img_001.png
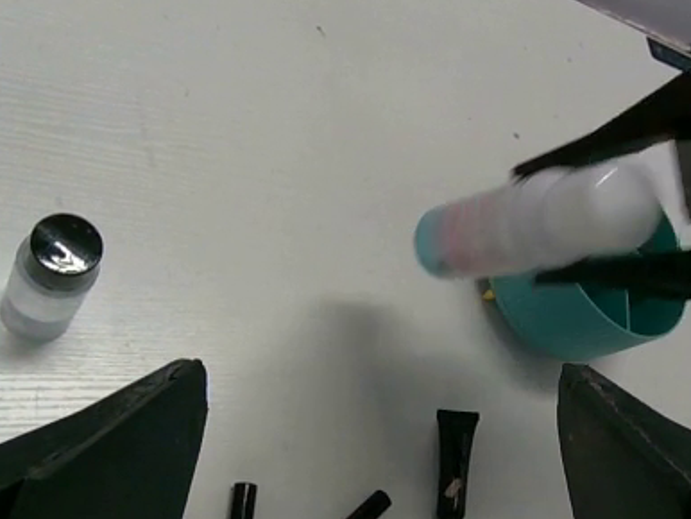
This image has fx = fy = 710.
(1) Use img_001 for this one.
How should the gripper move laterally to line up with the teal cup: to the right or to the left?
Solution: right
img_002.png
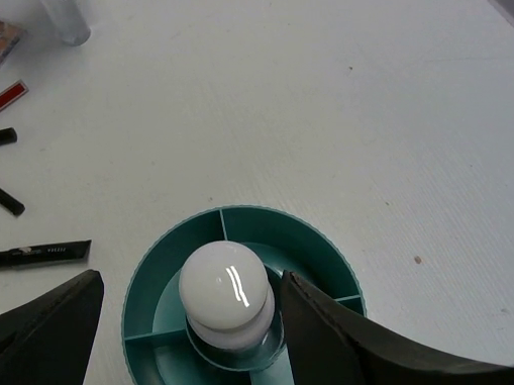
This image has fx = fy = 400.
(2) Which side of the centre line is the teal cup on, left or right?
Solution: left
